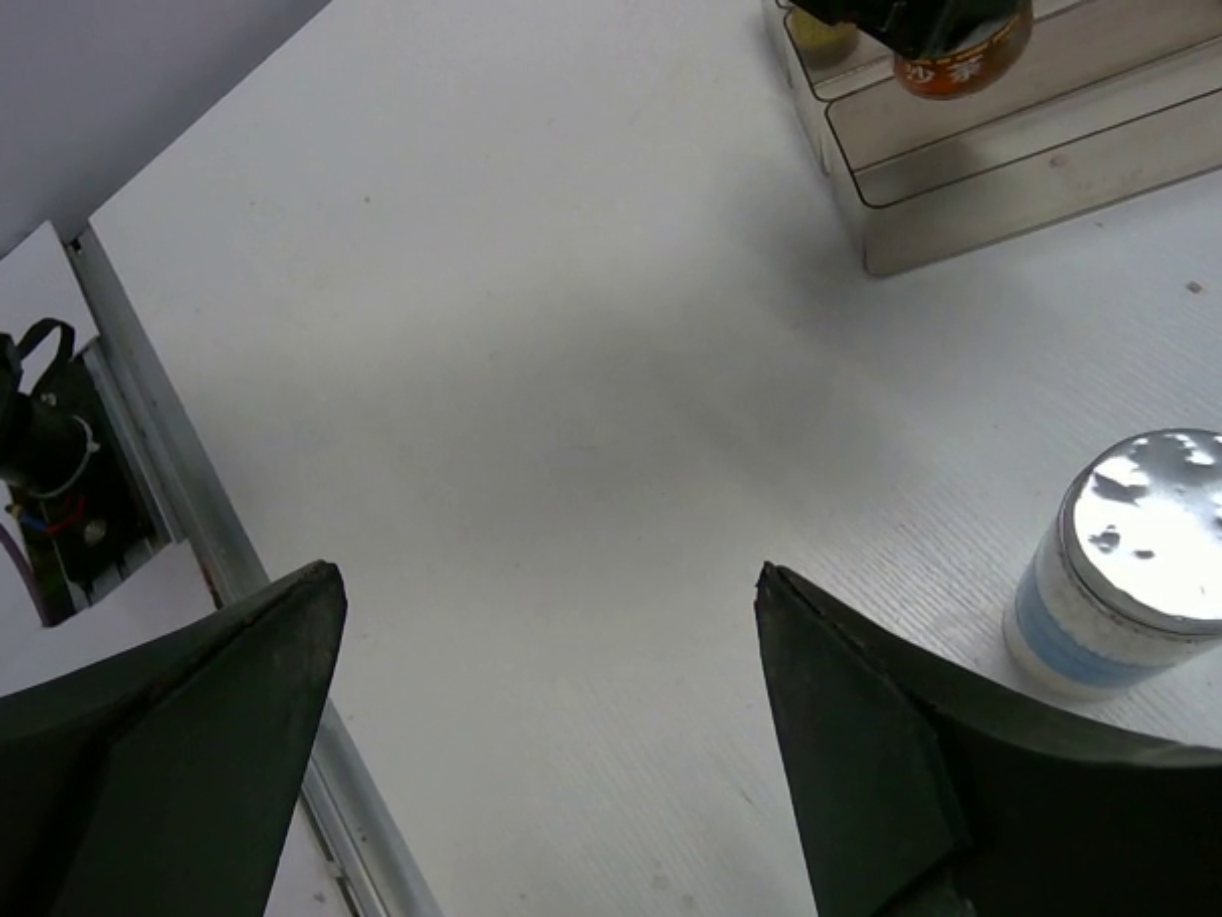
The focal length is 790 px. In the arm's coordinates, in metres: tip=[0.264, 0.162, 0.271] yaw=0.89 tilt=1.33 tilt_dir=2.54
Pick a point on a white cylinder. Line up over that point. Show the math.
White cylinder: pixel (1126, 566)
Spot straight below the gripper: (744, 747)
Error right in the picture ≈ 0.129 m
Error up in the picture ≈ 0.026 m
Picture right, in the arm's axes = (cos(yaw), sin(yaw)) = (cos(0.89), sin(0.89)) = (0.629, 0.777)
Picture up, in the arm's axes = (-sin(yaw), cos(yaw)) = (-0.777, 0.629)
Move = error right × picture right + error up × picture up = 0.129 × (0.629, 0.777) + 0.026 × (-0.777, 0.629) = (0.061, 0.117) m
New position = tip + move = (0.264, 0.162) + (0.061, 0.117) = (0.325, 0.279) m
Length of the move = √(0.061² + 0.117²) = 0.132 m
Already lined up (within 0.02 m)? 0.132 ≥ 0.02, so no
